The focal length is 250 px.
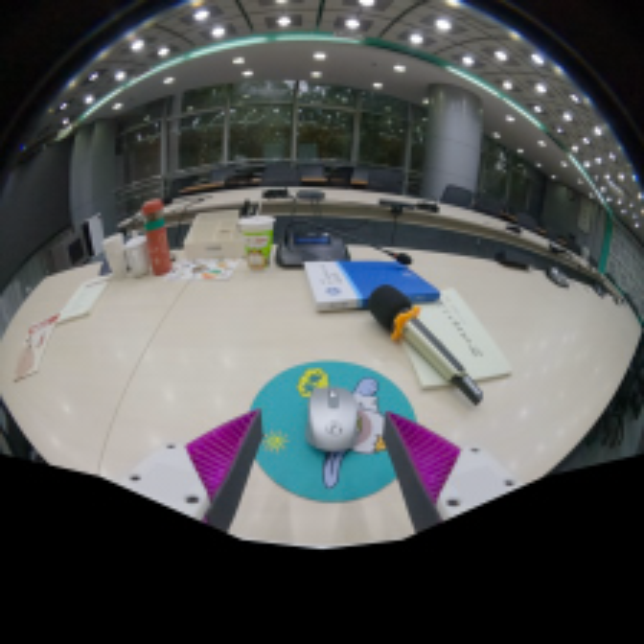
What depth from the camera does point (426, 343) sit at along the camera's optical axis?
1.240 ft

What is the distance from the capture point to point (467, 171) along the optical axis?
9.667 feet

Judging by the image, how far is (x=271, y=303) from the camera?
52.8 centimetres

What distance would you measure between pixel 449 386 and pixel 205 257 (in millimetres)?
735

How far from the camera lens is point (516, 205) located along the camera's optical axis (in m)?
5.49

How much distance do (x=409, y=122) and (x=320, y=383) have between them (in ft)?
20.27

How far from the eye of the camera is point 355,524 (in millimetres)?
195

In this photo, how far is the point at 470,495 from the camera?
61mm

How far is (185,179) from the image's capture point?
360.5cm

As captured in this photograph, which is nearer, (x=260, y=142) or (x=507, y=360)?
(x=507, y=360)

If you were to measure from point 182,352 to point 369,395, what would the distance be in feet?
1.04

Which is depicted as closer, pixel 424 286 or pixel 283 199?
pixel 424 286

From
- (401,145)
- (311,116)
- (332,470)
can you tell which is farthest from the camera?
(401,145)

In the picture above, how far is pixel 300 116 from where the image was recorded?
3.81 meters

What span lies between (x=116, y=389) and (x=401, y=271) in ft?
2.26

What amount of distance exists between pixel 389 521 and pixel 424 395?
0.20 meters

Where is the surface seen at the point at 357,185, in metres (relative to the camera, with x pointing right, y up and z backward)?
(0.509, 1.947, -3.214)

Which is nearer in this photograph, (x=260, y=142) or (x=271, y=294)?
(x=271, y=294)

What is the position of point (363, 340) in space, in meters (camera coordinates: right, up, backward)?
(0.073, -0.034, -0.443)

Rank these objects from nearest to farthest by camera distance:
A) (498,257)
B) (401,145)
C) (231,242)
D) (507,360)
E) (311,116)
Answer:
(507,360) < (231,242) < (498,257) < (311,116) < (401,145)

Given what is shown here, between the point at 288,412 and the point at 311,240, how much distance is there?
540 mm

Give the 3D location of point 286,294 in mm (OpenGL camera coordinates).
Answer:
(-82, 60, -560)

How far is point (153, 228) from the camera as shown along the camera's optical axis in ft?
1.80
